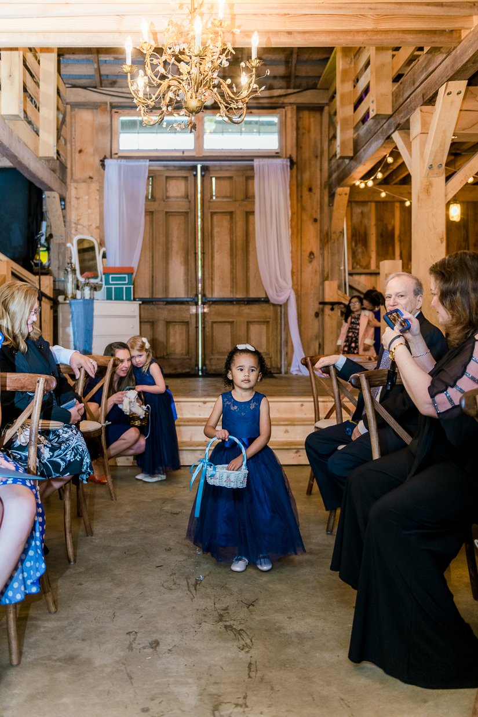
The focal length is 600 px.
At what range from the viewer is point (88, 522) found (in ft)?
10.6

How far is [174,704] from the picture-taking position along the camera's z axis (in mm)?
1740

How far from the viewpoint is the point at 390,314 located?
2133 millimetres

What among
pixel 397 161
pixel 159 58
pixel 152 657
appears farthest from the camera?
pixel 397 161

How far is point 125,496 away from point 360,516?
219cm

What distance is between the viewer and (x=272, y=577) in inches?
107

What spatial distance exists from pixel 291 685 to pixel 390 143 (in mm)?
5518

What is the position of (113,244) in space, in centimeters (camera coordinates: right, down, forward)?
(-171, -156, 825)

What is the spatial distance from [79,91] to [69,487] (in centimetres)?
715

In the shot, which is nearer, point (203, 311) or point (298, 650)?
point (298, 650)

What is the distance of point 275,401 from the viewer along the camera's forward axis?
538 cm

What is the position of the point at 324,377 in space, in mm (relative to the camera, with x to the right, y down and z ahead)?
(533, 118, 3777)

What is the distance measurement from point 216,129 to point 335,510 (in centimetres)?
661

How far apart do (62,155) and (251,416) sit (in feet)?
21.1

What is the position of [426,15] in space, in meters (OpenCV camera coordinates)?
(1.33, -2.42, 4.26)

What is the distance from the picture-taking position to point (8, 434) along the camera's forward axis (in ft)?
7.86

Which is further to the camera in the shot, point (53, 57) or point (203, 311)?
point (203, 311)

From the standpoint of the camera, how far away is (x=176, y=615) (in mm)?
2326

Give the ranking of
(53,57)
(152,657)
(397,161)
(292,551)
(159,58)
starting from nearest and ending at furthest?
(152,657) → (292,551) → (159,58) → (53,57) → (397,161)

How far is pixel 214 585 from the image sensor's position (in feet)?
8.64

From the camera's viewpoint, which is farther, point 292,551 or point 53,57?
point 53,57

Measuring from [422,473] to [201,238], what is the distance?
7.02 m

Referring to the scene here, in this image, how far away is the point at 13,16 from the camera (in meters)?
4.30
